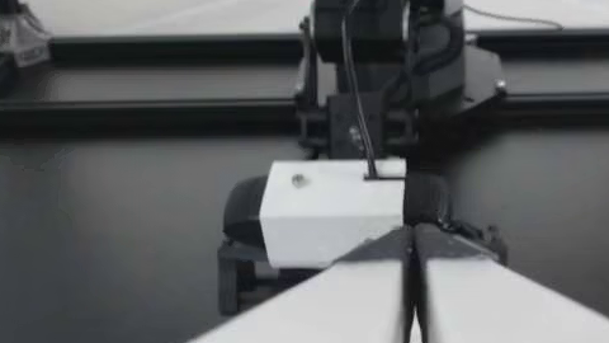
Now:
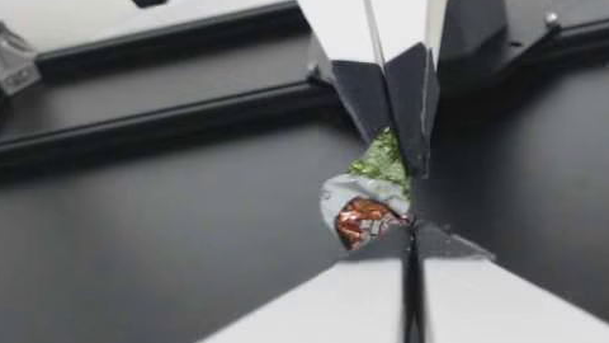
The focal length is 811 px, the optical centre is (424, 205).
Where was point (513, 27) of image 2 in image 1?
[468, 86]
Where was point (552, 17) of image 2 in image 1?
[501, 83]
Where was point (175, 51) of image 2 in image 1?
[174, 57]
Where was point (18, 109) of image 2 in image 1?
[23, 80]
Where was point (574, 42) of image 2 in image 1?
[515, 107]
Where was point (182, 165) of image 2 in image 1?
[175, 148]
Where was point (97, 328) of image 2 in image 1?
[94, 260]
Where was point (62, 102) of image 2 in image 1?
[66, 81]
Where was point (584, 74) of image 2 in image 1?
[519, 133]
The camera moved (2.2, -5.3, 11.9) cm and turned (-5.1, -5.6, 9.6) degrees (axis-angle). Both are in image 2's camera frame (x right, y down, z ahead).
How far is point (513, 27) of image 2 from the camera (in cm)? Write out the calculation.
Match in image 1: (468, 86)
Lens distortion: small
Corrected for the turn = (468, 86) rotated by (5.1, 5.6, -9.6) degrees = (522, -3)
Shift in y = -3 - 27 = -30 px
Pixels from centre = -3 - 205 = -208 px
Depth = (focal length * move down - pixels from centre * move ahead) / shift = (811 * (-5.3) - (-208) * 11.9) / (-30) = (-4298.3 - (-2475.2)) / (-30) = -1823.1 / (-30) = 60.8 cm
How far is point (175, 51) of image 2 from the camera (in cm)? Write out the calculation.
Match in image 1: (174, 57)
Lens distortion: small
Corrected for the turn = (174, 57) rotated by (5.1, 5.6, -9.6) degrees = (228, 23)
Shift in x = 228 - 175 = 53 px
Pixels from centre = 228 - 424 = -196 px
Depth = (focal length * move right - pixels from centre * move ahead) / shift = (811 * 2.2 - (-196) * 11.9) / 53 = (1784.2 - (-2332.4)) / 53 = 4116.6 / 53 = 77.7 cm
